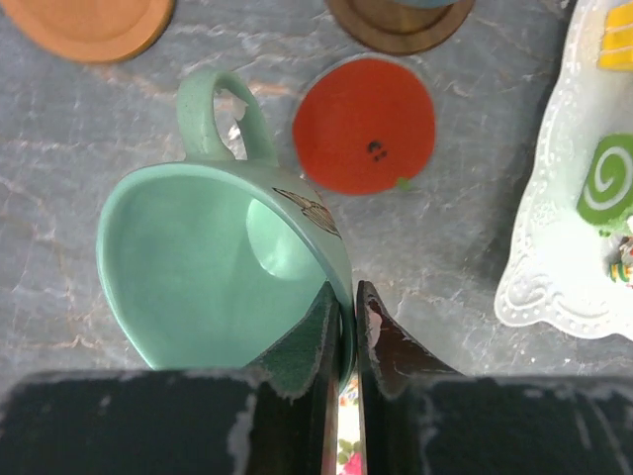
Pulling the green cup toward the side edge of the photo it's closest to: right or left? Left
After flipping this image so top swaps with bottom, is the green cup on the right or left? Left
